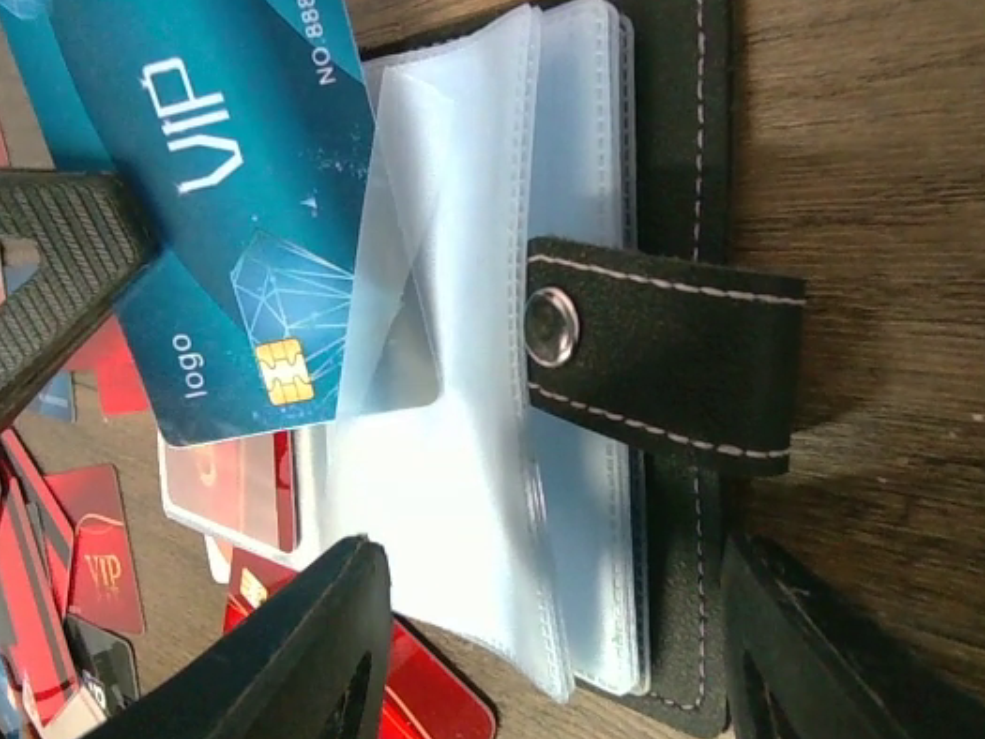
Which would a lidar pulse from the camera bounce back from later: the blue VIP credit card at (179, 30) or the red card at (104, 589)?
Answer:
The red card.
Going from the bottom of the image toward the top, which do you get to later: the blue VIP credit card at (179, 30) or the red card at (104, 589)?
Answer:
The blue VIP credit card.
If an object sitting exactly at the photo's centre swapped places with the red card at (104, 589), which way would the red card at (104, 589) move, left or right?
Answer:
Right.
